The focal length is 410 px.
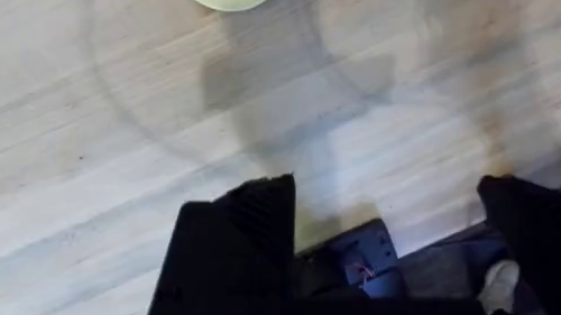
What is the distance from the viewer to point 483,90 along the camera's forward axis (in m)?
0.452

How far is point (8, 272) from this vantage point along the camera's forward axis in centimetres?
46.5

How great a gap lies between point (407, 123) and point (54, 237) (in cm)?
41.0

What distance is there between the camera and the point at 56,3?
1.220ft

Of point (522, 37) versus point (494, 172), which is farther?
point (494, 172)

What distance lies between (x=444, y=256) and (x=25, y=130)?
50.2 centimetres

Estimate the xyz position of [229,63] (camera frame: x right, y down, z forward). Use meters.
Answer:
(-0.051, -0.094, 0.409)

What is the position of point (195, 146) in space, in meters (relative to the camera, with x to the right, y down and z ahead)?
(-0.089, -0.012, 0.436)

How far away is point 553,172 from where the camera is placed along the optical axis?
19.91 inches

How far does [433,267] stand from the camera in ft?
1.735

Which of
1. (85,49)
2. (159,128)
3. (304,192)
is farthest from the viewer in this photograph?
(304,192)

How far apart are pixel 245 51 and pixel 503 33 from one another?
10.91 inches

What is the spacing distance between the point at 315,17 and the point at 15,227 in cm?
38.4

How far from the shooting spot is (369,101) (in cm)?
44.1

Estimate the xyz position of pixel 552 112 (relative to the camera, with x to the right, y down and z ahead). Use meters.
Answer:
(0.323, -0.053, 0.474)

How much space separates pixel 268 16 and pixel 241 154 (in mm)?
145

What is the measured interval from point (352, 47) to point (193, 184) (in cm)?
22.4

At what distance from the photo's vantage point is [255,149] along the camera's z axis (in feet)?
1.464

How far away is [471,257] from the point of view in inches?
20.77

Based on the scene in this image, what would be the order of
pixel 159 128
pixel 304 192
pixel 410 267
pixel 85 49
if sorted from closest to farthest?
pixel 85 49 → pixel 159 128 → pixel 304 192 → pixel 410 267

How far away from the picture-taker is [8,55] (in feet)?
1.257

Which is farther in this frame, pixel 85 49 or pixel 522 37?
pixel 522 37

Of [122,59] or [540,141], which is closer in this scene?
[122,59]
